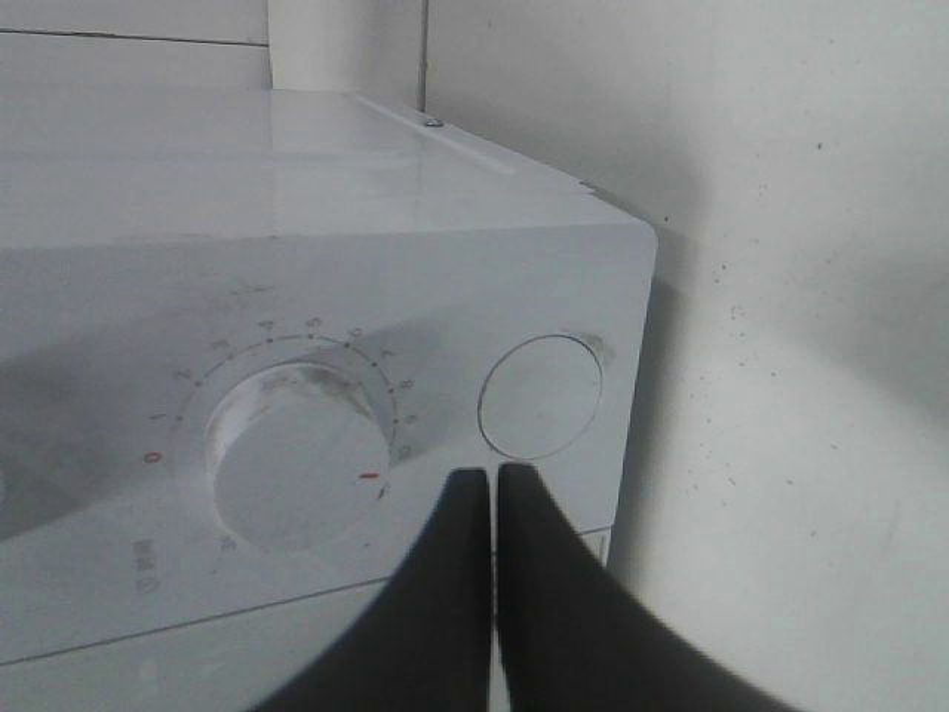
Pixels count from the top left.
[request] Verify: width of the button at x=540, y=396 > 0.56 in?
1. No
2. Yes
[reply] 2.
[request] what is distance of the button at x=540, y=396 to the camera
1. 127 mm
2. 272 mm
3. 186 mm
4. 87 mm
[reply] 3.
